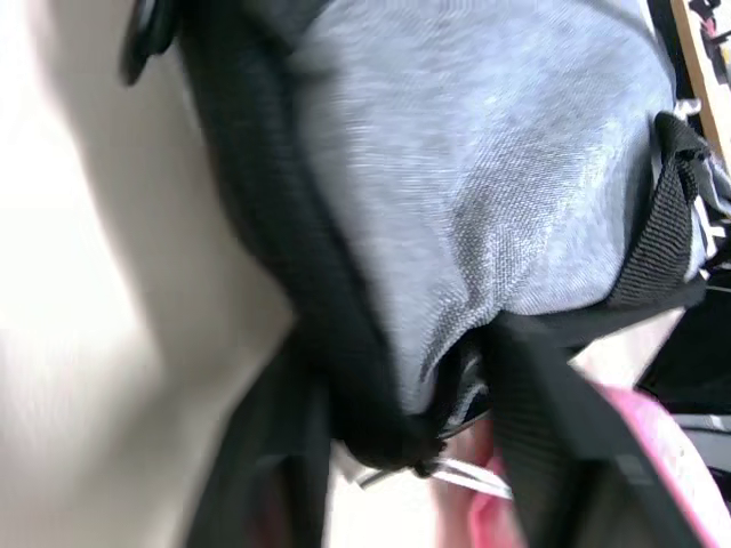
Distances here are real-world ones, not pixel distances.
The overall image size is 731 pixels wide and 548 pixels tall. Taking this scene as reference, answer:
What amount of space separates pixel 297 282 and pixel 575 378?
0.047 meters

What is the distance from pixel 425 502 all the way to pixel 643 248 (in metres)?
0.096

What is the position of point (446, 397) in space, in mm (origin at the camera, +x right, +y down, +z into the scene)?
(14, 23, 81)

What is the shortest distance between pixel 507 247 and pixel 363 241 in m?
0.035

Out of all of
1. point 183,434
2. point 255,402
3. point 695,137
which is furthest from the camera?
point 695,137

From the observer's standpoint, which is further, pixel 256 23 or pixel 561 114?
pixel 561 114

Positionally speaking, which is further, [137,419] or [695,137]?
[695,137]

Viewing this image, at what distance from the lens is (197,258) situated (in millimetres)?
104

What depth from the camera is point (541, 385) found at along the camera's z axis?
68 mm

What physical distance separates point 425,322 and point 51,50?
9.5 centimetres

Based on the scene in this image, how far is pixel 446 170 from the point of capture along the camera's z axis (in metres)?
0.088

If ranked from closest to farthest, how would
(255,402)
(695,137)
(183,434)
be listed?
(255,402), (183,434), (695,137)

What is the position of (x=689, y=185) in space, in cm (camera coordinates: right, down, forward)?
(9.5, -2.6, 13.1)

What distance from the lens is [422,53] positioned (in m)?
0.090

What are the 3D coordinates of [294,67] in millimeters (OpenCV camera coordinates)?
(-12, -34, 74)

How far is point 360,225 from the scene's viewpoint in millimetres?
74

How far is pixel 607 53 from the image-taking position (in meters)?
0.130

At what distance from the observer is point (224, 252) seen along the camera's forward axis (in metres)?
0.107

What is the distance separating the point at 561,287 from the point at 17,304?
0.362ft

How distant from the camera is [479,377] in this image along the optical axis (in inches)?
3.37

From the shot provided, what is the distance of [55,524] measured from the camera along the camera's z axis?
0.077 meters

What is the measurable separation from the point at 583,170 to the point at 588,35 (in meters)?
0.047

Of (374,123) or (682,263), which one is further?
(682,263)
